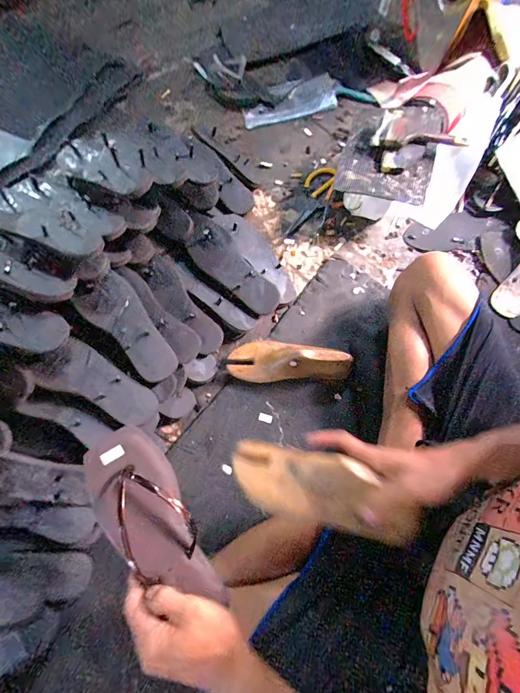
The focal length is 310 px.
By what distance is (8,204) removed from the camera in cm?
55.1

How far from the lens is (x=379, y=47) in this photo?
893 mm

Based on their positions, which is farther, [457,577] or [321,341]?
[321,341]

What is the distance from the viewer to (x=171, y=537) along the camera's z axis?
357mm

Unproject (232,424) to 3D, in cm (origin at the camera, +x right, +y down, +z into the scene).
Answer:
(-4.9, 15.2, 59.2)

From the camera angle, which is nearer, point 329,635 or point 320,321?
point 329,635

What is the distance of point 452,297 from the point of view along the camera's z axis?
465 millimetres

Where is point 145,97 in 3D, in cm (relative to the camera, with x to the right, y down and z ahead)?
(-30.3, -66.4, 90.6)

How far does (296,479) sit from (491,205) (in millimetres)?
731

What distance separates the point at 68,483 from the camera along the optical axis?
514 millimetres

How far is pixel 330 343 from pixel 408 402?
0.628 ft

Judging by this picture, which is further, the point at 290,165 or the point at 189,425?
the point at 290,165

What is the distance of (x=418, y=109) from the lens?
0.67m

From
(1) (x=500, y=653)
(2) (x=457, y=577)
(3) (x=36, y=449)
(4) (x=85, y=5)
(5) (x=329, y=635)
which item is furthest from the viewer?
(4) (x=85, y=5)

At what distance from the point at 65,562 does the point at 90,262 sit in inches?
18.97

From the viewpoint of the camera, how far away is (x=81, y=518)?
517 mm

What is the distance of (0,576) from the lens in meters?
0.48

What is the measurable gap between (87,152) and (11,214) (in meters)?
0.19

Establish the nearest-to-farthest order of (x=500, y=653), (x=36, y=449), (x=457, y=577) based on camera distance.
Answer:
(x=500, y=653), (x=457, y=577), (x=36, y=449)

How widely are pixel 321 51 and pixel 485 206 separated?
0.75 metres

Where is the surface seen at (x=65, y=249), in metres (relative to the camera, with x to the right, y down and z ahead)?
(-0.287, -0.141, 0.500)

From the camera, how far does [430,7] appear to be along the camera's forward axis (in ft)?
2.38

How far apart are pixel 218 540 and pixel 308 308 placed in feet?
1.47
